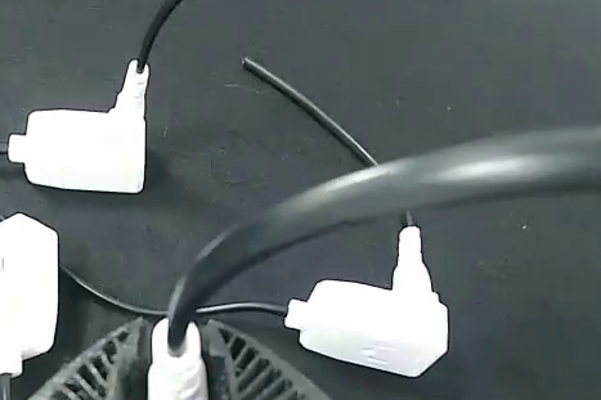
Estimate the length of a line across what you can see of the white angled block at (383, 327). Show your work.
Actual span ≈ 4.3 cm
Edges: (355, 282), (415, 378)
Apparent span = √((415 - 355)² + (378 - 282)²) = 113 px
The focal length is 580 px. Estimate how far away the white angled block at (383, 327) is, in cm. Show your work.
Distance = focal length · actual span / apparent span = 580 · 4.3 / 113 = 22.1 cm
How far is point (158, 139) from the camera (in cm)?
27.0
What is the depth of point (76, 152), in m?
0.24
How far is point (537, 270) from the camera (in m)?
0.25
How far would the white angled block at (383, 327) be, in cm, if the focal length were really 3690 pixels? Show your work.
Distance = focal length · actual span / apparent span = 3690 · 4.3 / 113 = 140.4 cm
